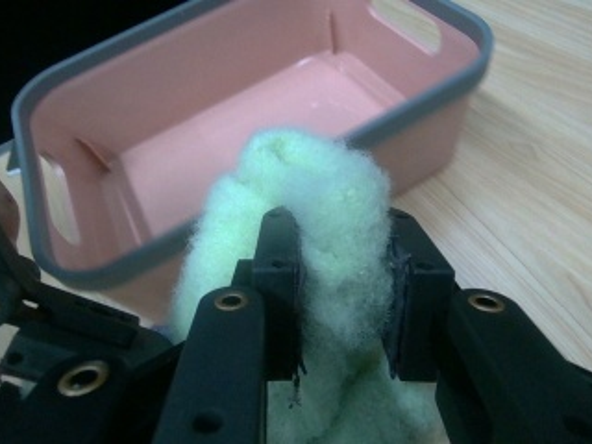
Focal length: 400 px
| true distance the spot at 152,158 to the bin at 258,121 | 0.094m |
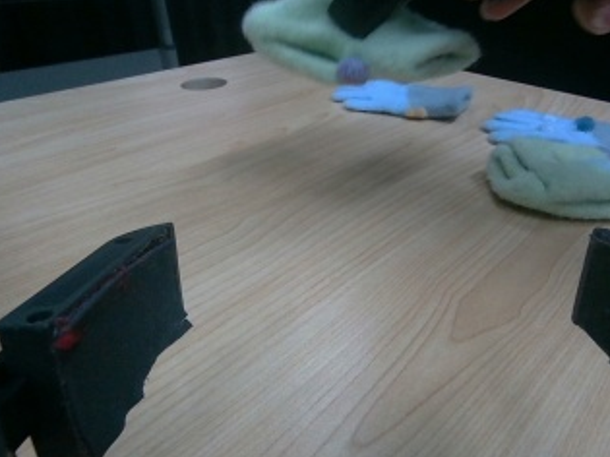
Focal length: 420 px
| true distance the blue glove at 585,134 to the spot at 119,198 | 0.330m |
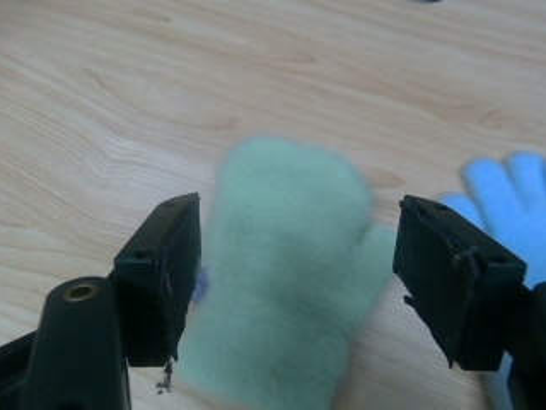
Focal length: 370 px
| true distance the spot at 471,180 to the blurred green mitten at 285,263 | 0.108m |
